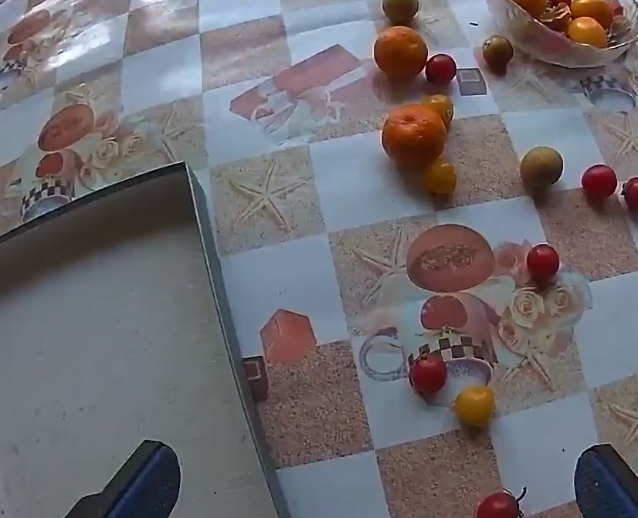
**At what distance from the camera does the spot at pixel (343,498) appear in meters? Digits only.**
0.235

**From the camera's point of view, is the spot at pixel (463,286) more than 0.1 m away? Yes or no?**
yes

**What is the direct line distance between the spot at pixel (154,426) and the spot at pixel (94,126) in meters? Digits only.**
0.220

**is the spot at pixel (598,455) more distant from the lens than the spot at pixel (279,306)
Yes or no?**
no

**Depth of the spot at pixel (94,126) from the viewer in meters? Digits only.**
0.321

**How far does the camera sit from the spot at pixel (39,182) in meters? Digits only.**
0.313

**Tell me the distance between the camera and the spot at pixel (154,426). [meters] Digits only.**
0.250

